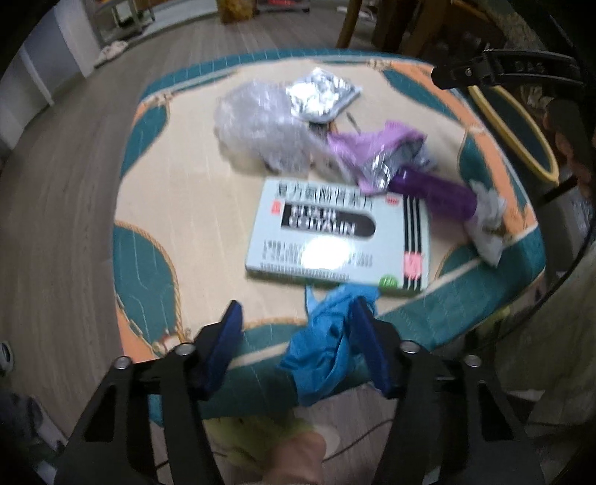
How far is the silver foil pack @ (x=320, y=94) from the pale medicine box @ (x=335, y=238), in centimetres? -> ~17 centimetres
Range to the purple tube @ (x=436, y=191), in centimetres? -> ~16 centimetres
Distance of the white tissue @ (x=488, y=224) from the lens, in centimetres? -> ~17 centimetres
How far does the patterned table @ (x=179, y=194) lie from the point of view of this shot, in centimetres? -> ~17 centimetres
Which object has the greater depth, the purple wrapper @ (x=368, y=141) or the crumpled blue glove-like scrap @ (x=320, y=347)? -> the purple wrapper
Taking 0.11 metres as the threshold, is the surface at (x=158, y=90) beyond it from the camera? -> yes
